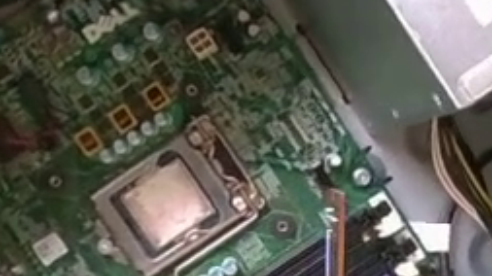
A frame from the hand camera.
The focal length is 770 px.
Would a ruler show the processor socket at (189, 193) as wider than 4 centimetres? True or false?
Answer:
true
